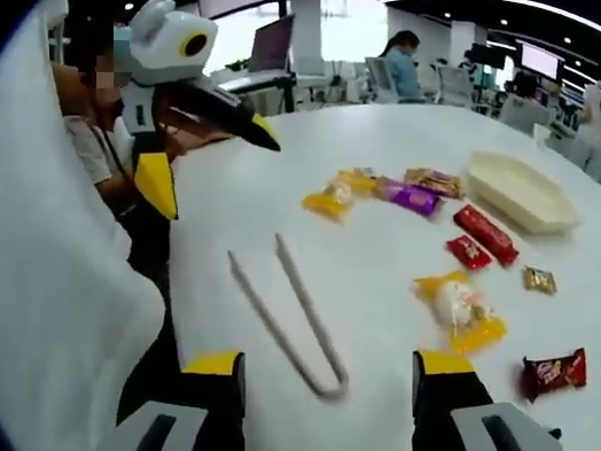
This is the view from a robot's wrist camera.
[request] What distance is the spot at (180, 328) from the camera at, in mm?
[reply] 161 mm.
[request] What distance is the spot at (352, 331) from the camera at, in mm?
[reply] 150 mm.
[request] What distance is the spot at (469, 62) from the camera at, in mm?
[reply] 2459 mm.
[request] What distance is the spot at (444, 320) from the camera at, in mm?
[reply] 140 mm.
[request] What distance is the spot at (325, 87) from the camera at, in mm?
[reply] 4134 mm.
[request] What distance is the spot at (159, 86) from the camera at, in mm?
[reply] 166 mm.
